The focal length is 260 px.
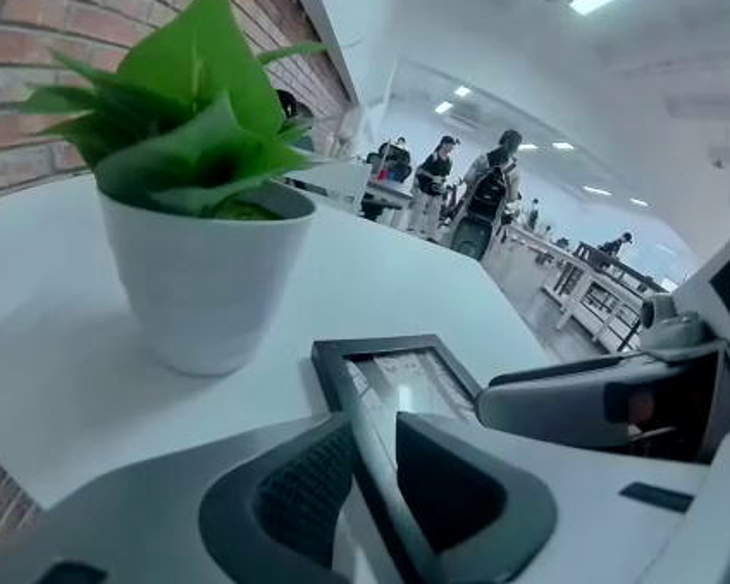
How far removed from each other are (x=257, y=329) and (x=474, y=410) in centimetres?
15.2

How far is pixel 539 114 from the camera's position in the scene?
2.30 metres

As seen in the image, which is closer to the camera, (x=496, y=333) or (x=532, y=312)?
(x=496, y=333)

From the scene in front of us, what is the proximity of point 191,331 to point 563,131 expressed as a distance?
3.85 m

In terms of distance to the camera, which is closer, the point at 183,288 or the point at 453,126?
the point at 183,288

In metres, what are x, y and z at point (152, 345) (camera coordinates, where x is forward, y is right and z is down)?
(0.118, -0.115, 0.029)

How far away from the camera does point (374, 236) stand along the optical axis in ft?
1.58

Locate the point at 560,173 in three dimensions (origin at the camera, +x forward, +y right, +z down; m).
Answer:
(3.439, 3.198, -1.939)

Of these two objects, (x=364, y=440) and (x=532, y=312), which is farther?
(x=532, y=312)

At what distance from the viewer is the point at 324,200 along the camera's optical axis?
84.3 cm

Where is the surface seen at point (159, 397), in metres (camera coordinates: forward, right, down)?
(0.113, -0.109, 0.056)

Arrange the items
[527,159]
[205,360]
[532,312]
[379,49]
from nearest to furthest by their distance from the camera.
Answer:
[205,360]
[379,49]
[532,312]
[527,159]

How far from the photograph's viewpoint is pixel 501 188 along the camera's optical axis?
71.85 inches

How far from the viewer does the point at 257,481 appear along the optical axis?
5.6cm

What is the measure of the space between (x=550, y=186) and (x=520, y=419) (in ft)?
15.99

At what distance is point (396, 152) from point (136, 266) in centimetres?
274.5

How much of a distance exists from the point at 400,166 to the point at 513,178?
111.4cm

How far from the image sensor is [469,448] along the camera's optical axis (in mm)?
67

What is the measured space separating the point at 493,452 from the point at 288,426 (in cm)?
6.9

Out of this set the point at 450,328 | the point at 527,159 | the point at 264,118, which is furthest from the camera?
the point at 527,159

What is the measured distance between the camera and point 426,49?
208.1 cm

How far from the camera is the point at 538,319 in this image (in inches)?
102.42

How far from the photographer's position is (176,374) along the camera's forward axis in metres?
0.13
